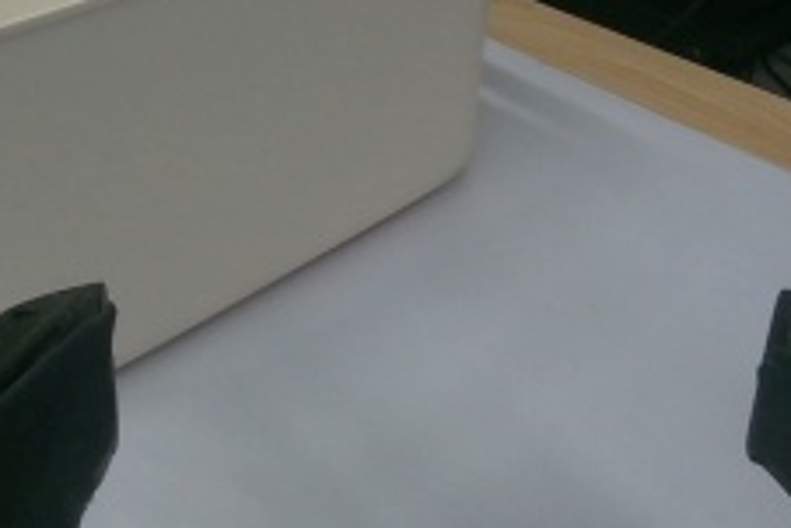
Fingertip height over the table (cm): 15
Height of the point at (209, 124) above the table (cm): 10
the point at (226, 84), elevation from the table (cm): 11
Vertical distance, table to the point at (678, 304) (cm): 0
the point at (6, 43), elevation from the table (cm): 14
